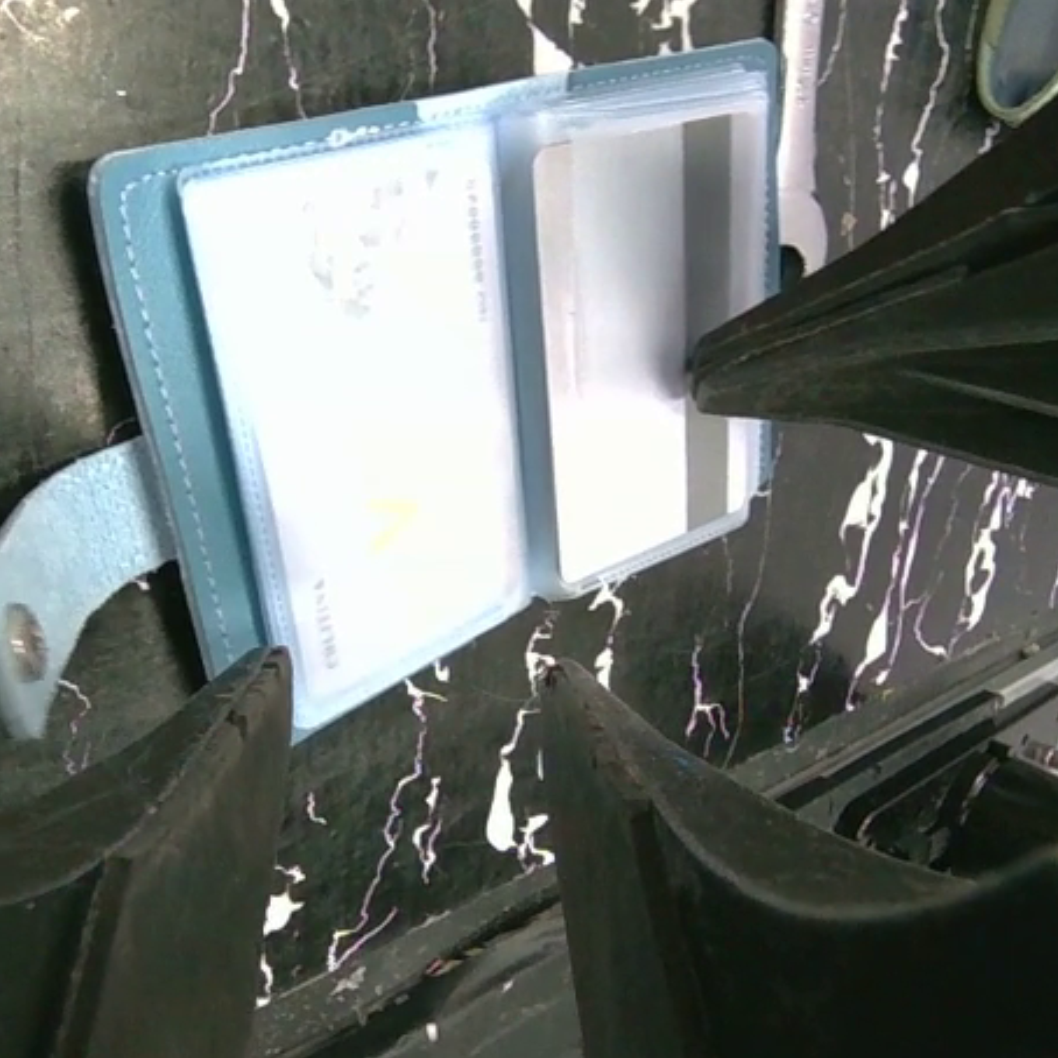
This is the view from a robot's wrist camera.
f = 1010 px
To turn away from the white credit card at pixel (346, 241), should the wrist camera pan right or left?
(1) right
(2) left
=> 1
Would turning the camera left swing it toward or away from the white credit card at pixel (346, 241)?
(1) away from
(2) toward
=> 2
